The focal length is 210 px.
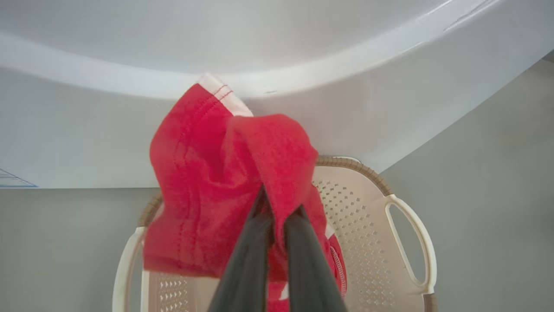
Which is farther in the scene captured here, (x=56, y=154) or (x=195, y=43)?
(x=56, y=154)

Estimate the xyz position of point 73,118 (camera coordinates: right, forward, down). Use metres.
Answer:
(-0.181, 0.179, -0.027)

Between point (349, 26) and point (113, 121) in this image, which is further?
point (113, 121)

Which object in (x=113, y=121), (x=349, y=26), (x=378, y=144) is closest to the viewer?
(x=349, y=26)

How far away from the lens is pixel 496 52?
6.03 inches

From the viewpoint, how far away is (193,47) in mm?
149

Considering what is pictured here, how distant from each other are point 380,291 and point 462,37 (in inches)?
10.93

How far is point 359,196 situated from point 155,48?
0.276 m

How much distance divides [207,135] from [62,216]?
37.1 centimetres

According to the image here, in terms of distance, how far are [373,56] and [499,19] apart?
80 millimetres

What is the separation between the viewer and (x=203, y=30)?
0.140 metres

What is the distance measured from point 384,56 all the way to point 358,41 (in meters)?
0.022

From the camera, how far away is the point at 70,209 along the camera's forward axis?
0.320m

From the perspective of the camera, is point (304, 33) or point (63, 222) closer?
point (304, 33)

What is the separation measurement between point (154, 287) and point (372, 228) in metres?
0.259

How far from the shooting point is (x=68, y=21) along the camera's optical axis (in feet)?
0.398

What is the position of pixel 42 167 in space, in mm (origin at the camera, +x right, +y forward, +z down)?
(-289, 244, 22)

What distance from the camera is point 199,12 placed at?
0.129 metres

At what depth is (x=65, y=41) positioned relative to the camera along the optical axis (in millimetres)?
131

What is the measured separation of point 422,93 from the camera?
0.626 ft

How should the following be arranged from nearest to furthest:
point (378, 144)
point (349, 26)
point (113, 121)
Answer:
point (349, 26), point (113, 121), point (378, 144)

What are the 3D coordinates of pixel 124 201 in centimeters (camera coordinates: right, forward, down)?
(-25.2, 34.0, 8.6)

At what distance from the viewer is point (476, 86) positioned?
0.189 m
